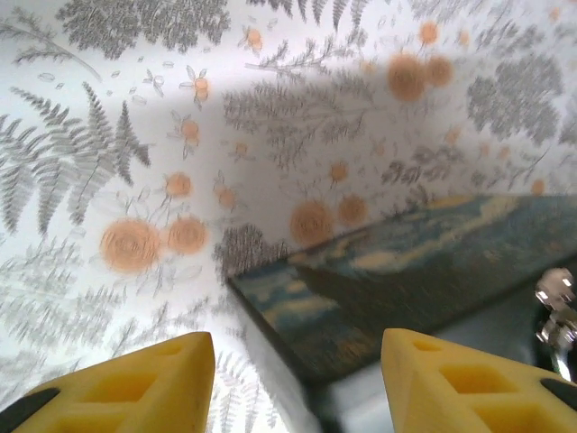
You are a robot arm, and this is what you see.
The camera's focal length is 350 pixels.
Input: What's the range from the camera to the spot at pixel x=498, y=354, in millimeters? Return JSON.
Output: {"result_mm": 156}
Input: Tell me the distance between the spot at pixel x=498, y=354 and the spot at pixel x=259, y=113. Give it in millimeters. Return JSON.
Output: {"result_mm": 235}
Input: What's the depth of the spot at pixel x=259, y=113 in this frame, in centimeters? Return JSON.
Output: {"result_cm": 29.3}
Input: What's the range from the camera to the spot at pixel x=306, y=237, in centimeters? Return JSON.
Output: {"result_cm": 31.0}
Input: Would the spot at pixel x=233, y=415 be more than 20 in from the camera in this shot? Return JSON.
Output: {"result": false}
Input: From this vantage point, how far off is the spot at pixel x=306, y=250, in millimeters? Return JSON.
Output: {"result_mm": 301}
